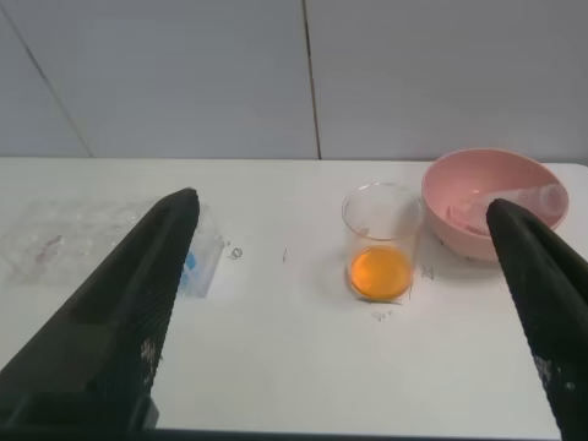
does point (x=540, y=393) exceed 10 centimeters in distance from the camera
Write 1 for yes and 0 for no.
1
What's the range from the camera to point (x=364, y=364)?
38.5 centimeters
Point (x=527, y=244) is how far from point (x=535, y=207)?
39.3 centimeters
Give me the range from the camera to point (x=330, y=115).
56.0 centimeters
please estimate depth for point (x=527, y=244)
9.8 centimeters
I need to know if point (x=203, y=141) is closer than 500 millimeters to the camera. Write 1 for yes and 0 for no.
0
